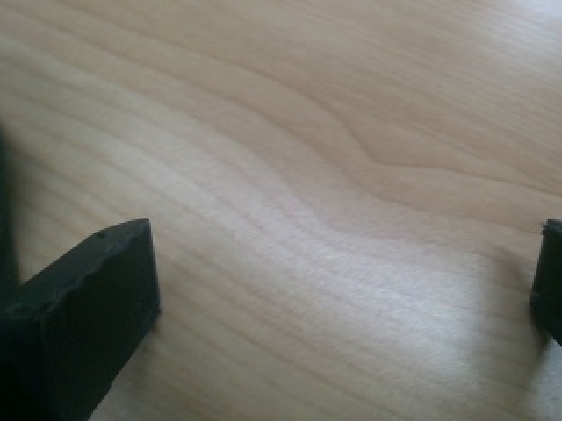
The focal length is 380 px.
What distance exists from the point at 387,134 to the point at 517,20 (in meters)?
0.07

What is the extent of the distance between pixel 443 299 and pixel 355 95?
0.07m

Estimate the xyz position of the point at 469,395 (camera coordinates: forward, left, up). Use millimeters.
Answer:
(84, -44, -43)

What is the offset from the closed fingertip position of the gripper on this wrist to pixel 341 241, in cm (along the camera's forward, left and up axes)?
(-1.1, 0.1, -0.2)

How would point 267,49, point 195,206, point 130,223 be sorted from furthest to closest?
point 267,49
point 195,206
point 130,223

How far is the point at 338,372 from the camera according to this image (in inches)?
3.48

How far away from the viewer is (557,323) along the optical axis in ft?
0.24

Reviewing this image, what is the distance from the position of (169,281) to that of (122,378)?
0.079 ft

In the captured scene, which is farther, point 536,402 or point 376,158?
point 376,158

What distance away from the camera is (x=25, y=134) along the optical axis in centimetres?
12.1

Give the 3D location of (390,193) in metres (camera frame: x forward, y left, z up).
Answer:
(0.105, -0.031, 0.005)

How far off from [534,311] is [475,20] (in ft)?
0.33

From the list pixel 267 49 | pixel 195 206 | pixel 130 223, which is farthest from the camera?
pixel 267 49

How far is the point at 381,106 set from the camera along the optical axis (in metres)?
0.12

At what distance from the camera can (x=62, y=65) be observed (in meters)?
0.13

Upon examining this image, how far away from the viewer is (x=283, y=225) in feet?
0.34

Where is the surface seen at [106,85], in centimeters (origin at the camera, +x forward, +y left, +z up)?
(12.7, 5.6, 4.0)

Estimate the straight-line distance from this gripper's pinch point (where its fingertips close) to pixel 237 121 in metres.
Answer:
0.05

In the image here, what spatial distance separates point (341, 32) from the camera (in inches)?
5.10

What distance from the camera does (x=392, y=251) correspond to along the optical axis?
99 millimetres

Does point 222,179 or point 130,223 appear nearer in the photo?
point 130,223

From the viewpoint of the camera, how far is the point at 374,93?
0.390ft

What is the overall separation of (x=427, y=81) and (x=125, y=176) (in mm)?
97

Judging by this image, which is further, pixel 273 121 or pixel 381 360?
pixel 273 121

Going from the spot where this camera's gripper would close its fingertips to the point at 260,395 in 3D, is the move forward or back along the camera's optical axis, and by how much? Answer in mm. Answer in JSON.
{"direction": "back", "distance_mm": 23}

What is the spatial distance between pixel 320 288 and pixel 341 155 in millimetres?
40

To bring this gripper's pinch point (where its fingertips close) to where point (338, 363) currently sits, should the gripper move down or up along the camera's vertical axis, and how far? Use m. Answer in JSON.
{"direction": "down", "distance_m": 0.030}
